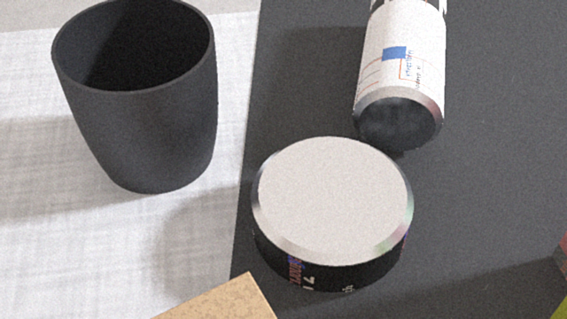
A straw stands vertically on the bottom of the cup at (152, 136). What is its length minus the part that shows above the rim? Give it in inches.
3.3
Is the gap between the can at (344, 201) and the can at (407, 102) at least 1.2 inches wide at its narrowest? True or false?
False
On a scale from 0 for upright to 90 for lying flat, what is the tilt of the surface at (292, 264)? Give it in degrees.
0
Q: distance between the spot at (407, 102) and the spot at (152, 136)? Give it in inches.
5.6
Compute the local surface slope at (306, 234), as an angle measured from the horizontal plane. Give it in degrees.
0
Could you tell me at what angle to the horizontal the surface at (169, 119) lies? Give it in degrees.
89
